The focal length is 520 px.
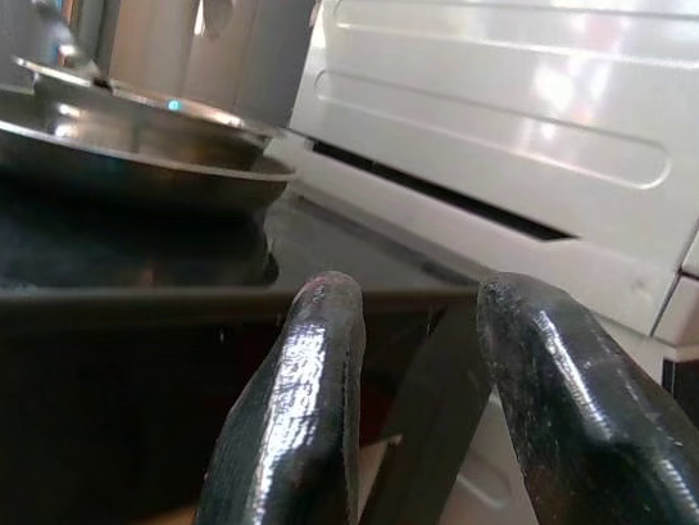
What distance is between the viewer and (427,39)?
50.2 cm

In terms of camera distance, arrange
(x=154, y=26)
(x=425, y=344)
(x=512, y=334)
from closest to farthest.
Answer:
1. (x=512, y=334)
2. (x=425, y=344)
3. (x=154, y=26)

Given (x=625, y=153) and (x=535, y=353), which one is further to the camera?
(x=625, y=153)

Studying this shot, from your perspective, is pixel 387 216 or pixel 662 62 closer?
pixel 662 62

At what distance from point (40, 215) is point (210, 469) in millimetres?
196

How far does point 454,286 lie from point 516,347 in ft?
0.801

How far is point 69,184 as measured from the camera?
225 millimetres

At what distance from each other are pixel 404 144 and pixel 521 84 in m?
0.128

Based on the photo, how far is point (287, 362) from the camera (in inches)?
2.66

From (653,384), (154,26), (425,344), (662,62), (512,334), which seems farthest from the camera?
(154,26)

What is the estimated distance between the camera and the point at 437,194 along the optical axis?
0.497 metres

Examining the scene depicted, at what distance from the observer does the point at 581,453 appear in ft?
0.194

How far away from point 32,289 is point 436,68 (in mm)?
429

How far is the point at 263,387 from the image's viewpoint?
2.59 inches

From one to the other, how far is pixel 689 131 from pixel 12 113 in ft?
1.427

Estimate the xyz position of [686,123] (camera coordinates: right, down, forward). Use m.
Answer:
(0.242, -0.099, 0.353)

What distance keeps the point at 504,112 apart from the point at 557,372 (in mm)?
421

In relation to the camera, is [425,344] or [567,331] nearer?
[567,331]

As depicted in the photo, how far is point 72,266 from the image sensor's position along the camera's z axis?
0.183 meters

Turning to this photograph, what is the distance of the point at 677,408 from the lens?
5.8cm

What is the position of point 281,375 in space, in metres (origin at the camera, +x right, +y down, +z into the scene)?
(-0.009, 0.014, 0.066)

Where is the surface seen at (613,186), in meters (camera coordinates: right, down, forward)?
(0.205, -0.059, 0.385)

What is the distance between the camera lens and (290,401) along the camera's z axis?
0.062 metres
